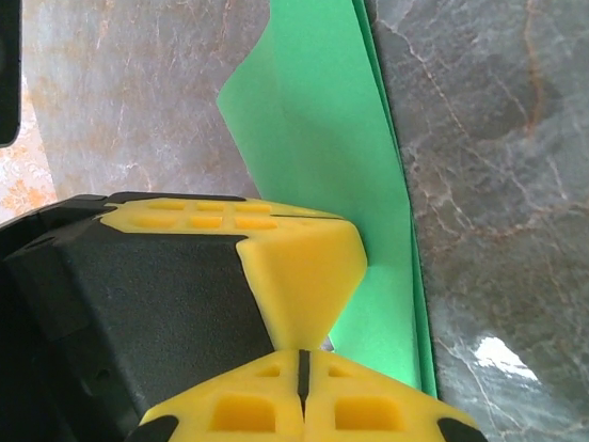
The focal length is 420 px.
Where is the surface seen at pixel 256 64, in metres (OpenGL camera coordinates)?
(-0.012, 0.051, -0.135)

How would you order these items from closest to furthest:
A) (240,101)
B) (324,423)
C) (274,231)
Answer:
(324,423), (274,231), (240,101)

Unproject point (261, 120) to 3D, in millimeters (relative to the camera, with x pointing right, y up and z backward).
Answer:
(-11, 34, -140)

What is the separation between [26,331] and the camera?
0.088 metres

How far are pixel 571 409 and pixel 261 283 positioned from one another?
6.6 cm

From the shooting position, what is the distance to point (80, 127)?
361 mm

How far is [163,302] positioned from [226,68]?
0.317 ft

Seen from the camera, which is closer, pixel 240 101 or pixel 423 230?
pixel 423 230

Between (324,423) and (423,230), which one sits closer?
(324,423)

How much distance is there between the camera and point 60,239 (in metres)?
0.086

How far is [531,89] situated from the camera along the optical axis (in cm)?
7.2

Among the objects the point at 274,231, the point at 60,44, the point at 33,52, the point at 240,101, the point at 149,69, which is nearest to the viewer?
the point at 274,231

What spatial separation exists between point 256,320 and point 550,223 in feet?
0.199

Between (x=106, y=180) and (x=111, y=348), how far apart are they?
27.4 cm

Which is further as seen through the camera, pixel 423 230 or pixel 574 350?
pixel 423 230

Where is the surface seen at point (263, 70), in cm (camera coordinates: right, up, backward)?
(-1.0, 4.8, -13.3)

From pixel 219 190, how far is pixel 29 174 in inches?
21.90

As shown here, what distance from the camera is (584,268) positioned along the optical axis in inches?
2.83

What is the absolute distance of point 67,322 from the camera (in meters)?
0.088

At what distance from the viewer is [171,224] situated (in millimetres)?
98

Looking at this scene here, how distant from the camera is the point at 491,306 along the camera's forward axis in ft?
0.290

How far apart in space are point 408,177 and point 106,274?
0.069 metres

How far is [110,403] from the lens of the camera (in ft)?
0.315
